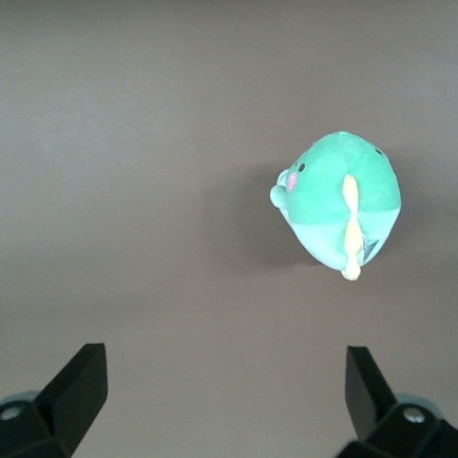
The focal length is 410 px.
Shift needed to aim at the green plush dinosaur, excluding any forward motion in m? Roughly is fine.
0.08 m right, 0.05 m up

The green plush dinosaur: still ahead of the fingertips after they advance 0.08 m in the direction they face? Write 1 for yes and 0 for no.
1

